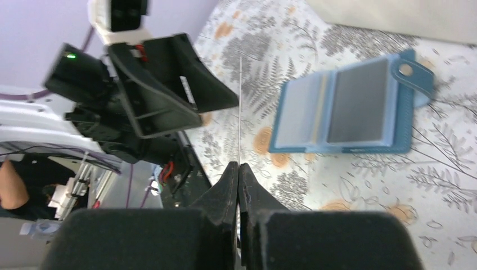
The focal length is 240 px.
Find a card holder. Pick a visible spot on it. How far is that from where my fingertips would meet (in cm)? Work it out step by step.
Where the fingertips would meet: at (239, 167), depth ≈ 14.9 cm
Card holder: at (345, 111), depth ≈ 24.9 cm
Ahead = object depth - fingertip depth = 24.9 - 14.9 = 10.0 cm
Right of the fingertips ≈ 10.8 cm
Down from the fingertips ≈ -4.6 cm
Distance = sqrt(ahead^2 + right^2 + down^2) = sqrt(10.0^2 + 10.8^2 + (-4.6)^2) = 15.4 cm
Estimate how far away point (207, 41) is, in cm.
61.8
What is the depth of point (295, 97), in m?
0.31
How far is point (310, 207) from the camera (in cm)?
25.3
